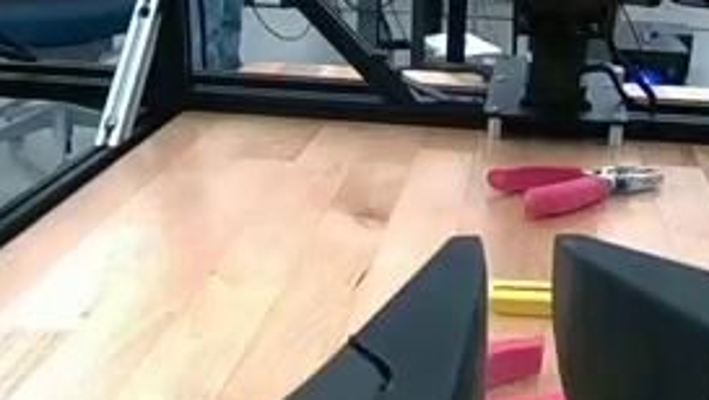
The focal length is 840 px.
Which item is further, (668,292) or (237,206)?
(237,206)

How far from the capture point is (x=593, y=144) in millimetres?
708

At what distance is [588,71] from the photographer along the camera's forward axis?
721 mm

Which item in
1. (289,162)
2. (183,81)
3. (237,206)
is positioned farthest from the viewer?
(183,81)

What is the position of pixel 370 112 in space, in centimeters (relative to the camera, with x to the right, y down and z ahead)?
(1.6, -7.9, 76.0)

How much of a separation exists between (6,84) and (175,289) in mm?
434

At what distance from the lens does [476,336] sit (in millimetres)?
81

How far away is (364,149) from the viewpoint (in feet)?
2.296

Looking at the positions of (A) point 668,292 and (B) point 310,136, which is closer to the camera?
(A) point 668,292

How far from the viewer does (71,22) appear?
8.504ft

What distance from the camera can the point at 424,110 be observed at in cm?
75.1

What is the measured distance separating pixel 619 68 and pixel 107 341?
0.502 m

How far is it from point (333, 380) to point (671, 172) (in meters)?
0.630

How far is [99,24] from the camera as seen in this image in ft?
8.659

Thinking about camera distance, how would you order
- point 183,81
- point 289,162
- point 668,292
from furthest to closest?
point 183,81 → point 289,162 → point 668,292

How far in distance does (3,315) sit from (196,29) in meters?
0.388

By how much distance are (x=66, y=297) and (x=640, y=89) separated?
21.32 inches

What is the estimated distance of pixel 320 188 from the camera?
2.053 feet

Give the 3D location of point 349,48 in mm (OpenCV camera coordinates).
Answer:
(-3, -135, 743)

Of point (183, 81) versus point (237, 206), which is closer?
point (237, 206)

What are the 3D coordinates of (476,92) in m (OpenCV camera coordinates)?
(0.116, -0.102, 0.785)

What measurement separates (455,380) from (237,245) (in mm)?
482

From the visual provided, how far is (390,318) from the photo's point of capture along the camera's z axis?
82 millimetres
